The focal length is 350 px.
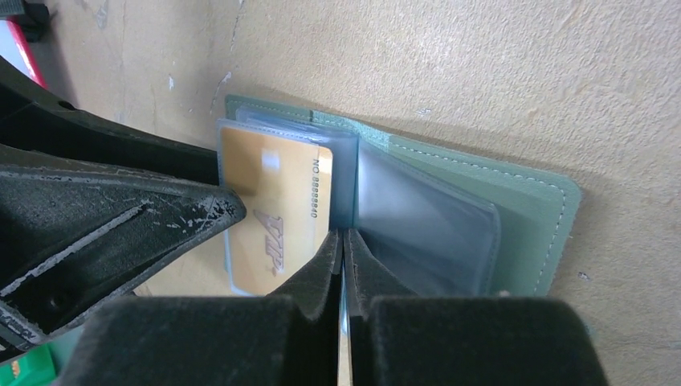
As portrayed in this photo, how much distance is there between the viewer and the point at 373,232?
0.14m

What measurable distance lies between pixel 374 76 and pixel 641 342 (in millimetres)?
118

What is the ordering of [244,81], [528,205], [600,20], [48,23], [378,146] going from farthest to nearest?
[48,23] → [244,81] → [378,146] → [528,205] → [600,20]

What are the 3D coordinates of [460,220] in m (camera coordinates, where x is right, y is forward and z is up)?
(0.039, 0.121, -0.008)

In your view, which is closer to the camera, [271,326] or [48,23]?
[271,326]

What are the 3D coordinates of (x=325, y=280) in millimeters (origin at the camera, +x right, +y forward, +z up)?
(-5, 89, -21)

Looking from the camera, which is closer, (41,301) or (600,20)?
(600,20)

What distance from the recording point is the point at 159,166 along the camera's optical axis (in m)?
0.16

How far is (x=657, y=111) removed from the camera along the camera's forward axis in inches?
3.36

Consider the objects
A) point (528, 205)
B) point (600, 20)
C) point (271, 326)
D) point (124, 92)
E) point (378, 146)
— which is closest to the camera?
point (271, 326)

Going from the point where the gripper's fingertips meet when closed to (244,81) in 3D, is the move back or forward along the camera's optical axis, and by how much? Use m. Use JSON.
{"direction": "forward", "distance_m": 0.019}

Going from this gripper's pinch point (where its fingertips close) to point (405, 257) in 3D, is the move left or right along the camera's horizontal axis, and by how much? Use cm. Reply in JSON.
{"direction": "right", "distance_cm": 2.5}

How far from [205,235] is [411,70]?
98 millimetres

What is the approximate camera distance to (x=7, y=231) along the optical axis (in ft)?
0.37

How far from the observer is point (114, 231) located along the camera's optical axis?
124mm

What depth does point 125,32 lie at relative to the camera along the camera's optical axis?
0.22 metres

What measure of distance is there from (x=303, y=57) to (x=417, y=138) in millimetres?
60

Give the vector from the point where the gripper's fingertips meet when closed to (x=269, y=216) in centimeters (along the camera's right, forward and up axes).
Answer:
(-3.2, 0.4, 0.7)

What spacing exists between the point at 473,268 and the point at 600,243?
0.04 m

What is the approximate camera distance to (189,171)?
0.531ft

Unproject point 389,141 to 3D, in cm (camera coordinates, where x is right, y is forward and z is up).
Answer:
(1.6, 13.1, 2.2)

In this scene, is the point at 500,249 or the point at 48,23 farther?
the point at 48,23

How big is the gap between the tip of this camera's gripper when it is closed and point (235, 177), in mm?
54

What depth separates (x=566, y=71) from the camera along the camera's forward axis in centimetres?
9.4

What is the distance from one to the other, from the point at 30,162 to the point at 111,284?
0.162 ft

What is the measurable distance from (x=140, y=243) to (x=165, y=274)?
0.18 meters

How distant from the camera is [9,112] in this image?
135 millimetres
